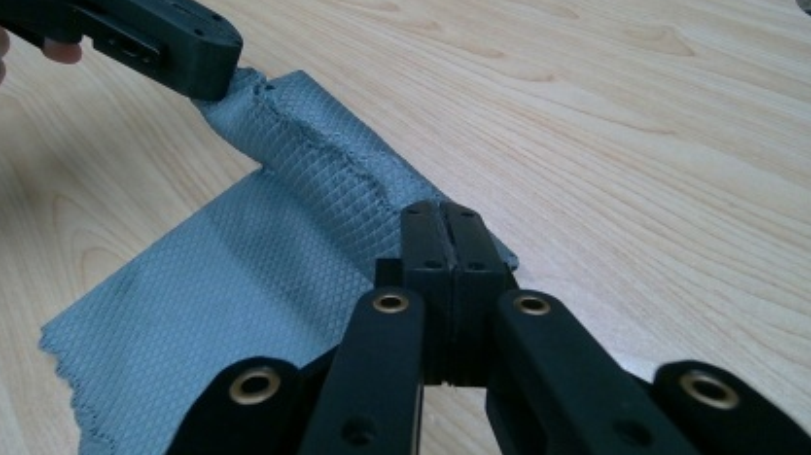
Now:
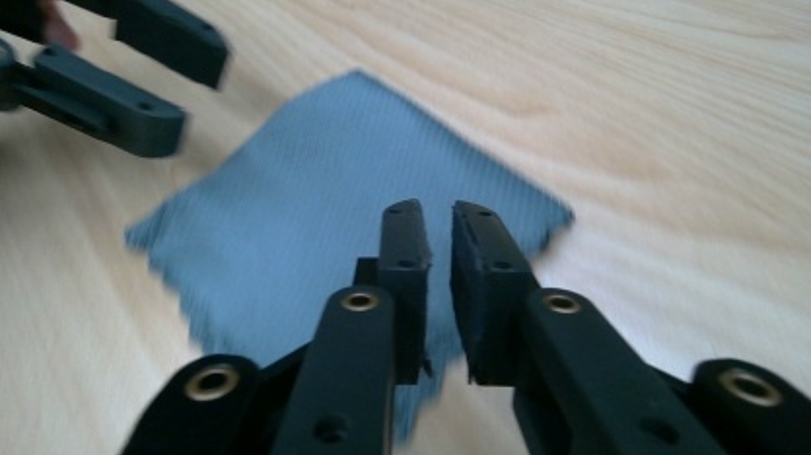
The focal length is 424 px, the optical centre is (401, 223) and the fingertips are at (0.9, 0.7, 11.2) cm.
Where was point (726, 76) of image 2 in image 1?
[616, 171]
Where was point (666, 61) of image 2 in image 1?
[565, 152]
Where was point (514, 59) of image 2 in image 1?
[427, 144]
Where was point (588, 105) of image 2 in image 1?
[494, 199]
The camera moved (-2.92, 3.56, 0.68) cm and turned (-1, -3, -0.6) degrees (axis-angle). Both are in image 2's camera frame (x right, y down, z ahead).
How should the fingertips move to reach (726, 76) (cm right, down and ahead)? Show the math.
In image 1: (616, 171)
Lens distortion: small
Corrected for the turn = (616, 171) rotated by (1, 3, 0.6) degrees = (646, 164)
Parallax in y = 164 − 76 = 88 px
Pixels from centre = 164 − 223 = -59 px
Depth = (focal length × move down − pixels from centre × move ahead) ÷ parallax = (424 × 3.56 − (-59) × 0.68) ÷ 88 = (1509.44 − (-40.12)) ÷ 88 = 1549.56 ÷ 88 = 17.6 cm
Right of the camera = (x − centre x) × depth ÷ focal length = (726 − 401) × 17.6 ÷ 424 = 13.5 cm
Down from the camera = (y − centre y) × depth ÷ focal length = (76 − 223) × 17.6 ÷ 424 = -6.1 cm
From the fingertips = (right, down, depth) − fingertips = (13.5, -6.1, 17.6) − (0.9, 0.7, 11.2) = (12.6, -6.8, 6.4) cm
Between the fingers? no
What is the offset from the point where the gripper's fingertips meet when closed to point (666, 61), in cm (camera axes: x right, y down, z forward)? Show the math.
In image 1: (565, 152)
Lens distortion: small
Corrected for the turn = (565, 152) rotated by (1, 3, 0.6) degrees = (592, 145)
Parallax in y = 145 − 61 = 84 px
Pixels from centre = 145 − 223 = -78 px
Depth = (focal length × move down − pixels from centre × move ahead) ÷ parallax = (424 × 3.56 − (-78) × 0.68) ÷ 84 = (1509.44 − (-53.04)) ÷ 84 = 1562.48 ÷ 84 = 18.6 cm
Right of the camera = (x − centre x) × depth ÷ focal length = (666 − 401) × 18.6 ÷ 424 = 11.6 cm
Down from the camera = (y − centre y) × depth ÷ focal length = (61 − 223) × 18.6 ÷ 424 = -7.1 cm
From the fingertips = (right, down, depth) − fingertips = (11.6, -7.1, 18.6) − (0.9, 0.7, 11.2) = (10.7, -7.8, 7.4) cm
Between the fingers? no
